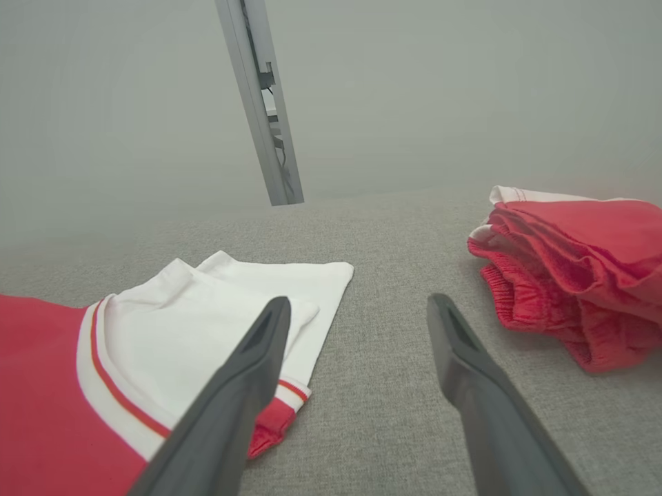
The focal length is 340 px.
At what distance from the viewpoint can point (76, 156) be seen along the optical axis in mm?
677

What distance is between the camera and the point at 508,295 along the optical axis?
18.7 cm

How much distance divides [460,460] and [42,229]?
0.922 meters

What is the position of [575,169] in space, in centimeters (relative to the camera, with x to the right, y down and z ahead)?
(48.8, -15.9, 65.8)

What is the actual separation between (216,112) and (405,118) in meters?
0.336

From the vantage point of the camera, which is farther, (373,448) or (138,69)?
(138,69)

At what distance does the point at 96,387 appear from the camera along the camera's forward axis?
15.7cm

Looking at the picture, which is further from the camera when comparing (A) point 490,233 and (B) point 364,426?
(A) point 490,233

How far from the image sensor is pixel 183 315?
222 mm

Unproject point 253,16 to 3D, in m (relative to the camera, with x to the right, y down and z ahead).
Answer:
(-0.122, -0.364, 0.569)

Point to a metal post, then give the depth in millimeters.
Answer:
[257, 102], 632 millimeters

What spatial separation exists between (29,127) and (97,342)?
684 millimetres

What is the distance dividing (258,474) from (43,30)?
2.462 feet

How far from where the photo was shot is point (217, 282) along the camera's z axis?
0.817ft

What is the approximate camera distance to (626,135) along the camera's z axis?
0.620 m

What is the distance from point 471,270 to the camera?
244 mm

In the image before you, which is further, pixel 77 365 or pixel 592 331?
pixel 77 365

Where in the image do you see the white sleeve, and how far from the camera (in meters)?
[223, 317], 0.221 meters

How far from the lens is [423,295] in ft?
0.744
